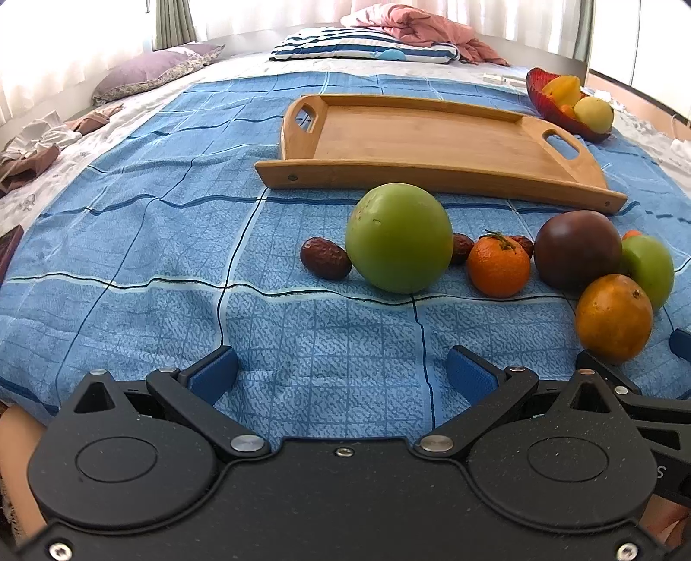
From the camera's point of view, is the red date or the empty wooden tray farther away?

The empty wooden tray is farther.

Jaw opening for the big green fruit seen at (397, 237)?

Around 5.8 centimeters across.

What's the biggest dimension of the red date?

It's 3.2 centimeters long.

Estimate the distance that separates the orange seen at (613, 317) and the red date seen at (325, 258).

Estimated: 16.9 centimeters.

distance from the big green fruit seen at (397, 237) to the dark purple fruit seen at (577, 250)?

Close to 11.3 centimeters.

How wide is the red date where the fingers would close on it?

Best guess: 2.2 centimeters.

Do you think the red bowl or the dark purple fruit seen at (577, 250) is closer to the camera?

The dark purple fruit is closer.

